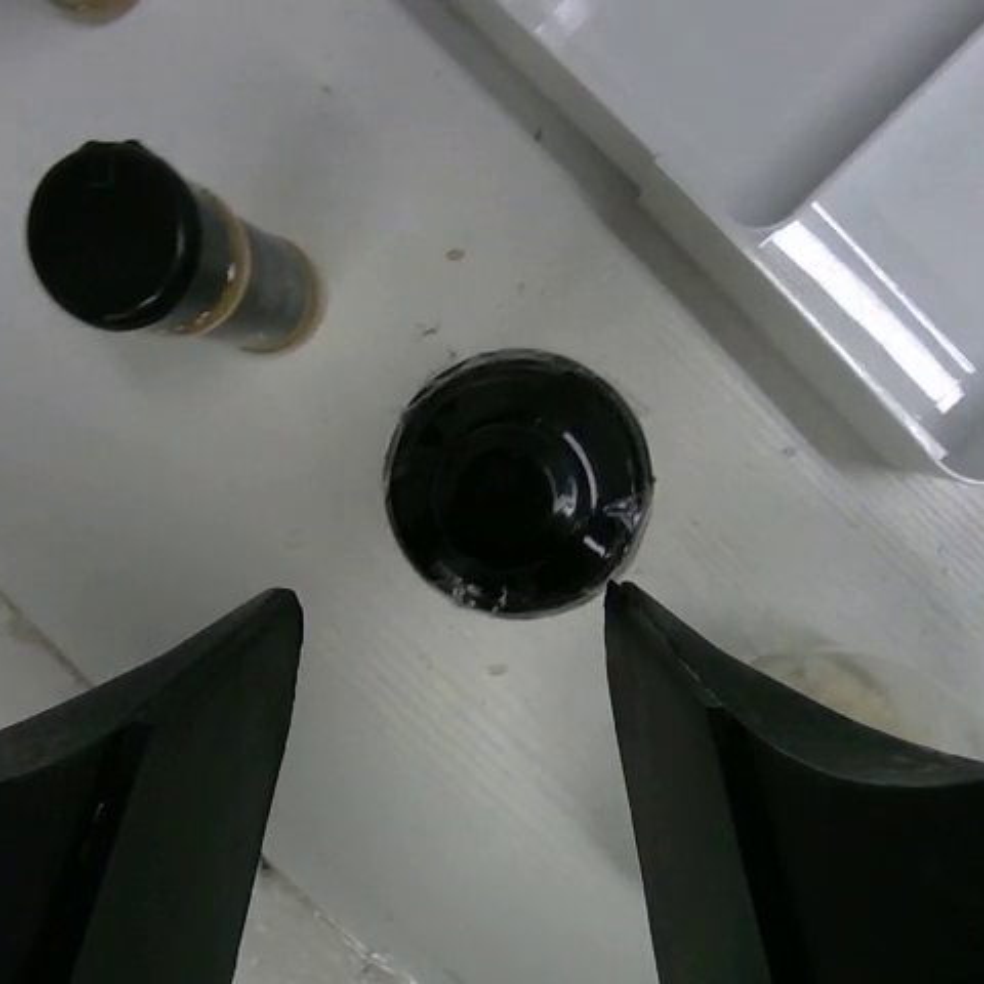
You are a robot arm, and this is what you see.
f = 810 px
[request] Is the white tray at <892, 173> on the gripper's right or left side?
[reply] right
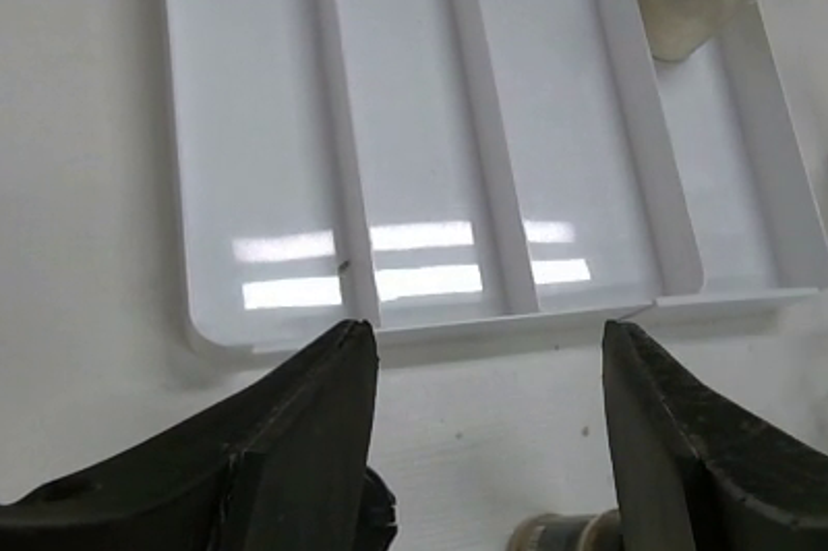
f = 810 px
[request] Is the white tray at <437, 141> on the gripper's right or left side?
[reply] left
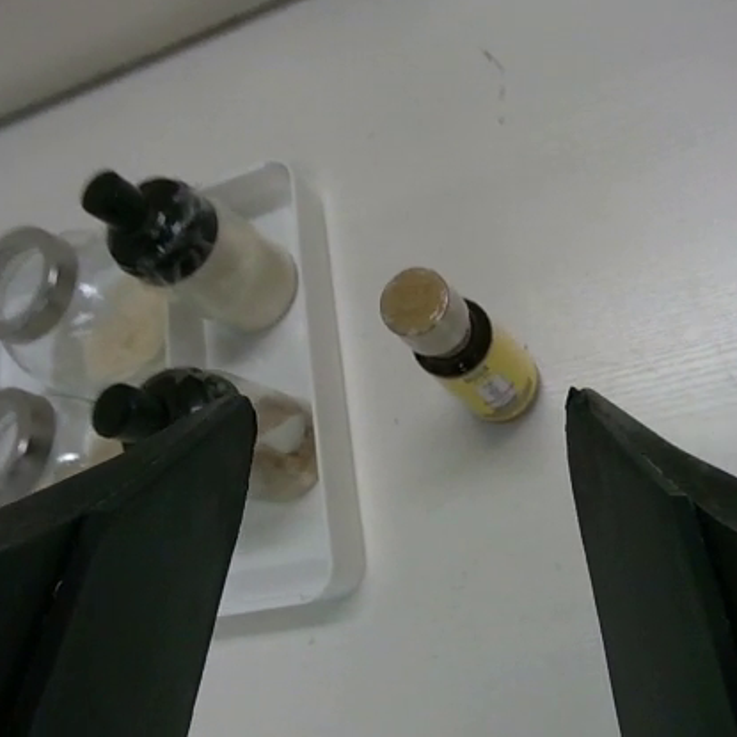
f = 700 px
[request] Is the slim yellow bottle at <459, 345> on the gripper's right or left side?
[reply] right
